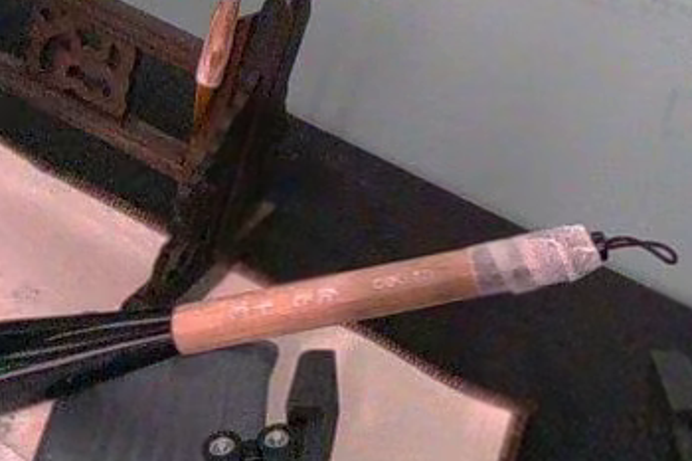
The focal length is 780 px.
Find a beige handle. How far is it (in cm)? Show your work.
Position in the image: (556, 256)
Edges: (172, 336), (594, 248)
Span in pixels = √((594 - 172)² + (336 - 248)²) = 431 px
True span ≈ 11.2 cm
Distance = focal length × true span / span in pixels = 780 × 11.2 / 431 = 20.3 cm
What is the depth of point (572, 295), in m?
0.425
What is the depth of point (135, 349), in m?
0.201
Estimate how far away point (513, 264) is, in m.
0.202
